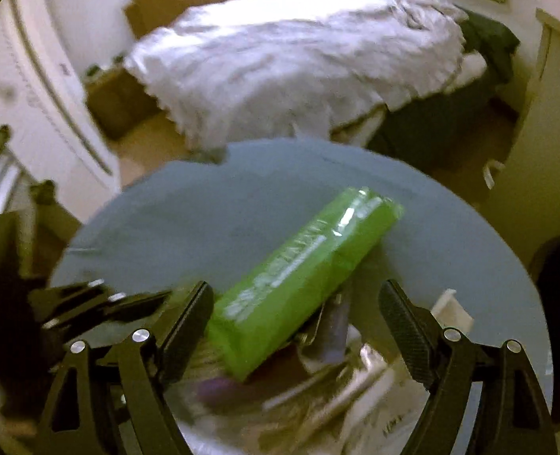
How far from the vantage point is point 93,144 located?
1122 millimetres

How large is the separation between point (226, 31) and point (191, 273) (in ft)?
4.822

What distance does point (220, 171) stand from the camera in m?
0.261

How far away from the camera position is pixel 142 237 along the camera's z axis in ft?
0.781

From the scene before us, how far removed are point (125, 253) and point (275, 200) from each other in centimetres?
17.5

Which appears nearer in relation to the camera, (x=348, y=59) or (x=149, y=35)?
(x=348, y=59)

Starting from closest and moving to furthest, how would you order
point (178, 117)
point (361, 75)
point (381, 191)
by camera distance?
point (381, 191) → point (361, 75) → point (178, 117)

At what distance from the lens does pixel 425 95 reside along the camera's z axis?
500 millimetres

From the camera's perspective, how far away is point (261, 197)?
0.763ft

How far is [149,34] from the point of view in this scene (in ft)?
4.154

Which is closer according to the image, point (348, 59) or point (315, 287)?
point (315, 287)

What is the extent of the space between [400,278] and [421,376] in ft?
0.388

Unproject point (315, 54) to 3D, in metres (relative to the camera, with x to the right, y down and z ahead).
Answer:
(0.079, -0.413, 0.476)

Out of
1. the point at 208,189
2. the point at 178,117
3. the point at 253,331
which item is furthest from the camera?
the point at 178,117

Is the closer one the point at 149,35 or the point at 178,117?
the point at 178,117

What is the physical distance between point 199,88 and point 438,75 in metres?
0.727

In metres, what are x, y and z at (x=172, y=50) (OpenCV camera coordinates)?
(-0.647, -1.030, 1.062)

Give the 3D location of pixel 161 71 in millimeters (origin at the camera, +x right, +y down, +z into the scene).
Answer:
(-644, -821, 1004)

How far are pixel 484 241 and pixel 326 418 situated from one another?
193 mm

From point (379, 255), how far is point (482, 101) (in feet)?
3.893

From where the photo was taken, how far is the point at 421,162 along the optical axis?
638 millimetres

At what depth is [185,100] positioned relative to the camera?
0.722m

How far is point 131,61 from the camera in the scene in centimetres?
119.4
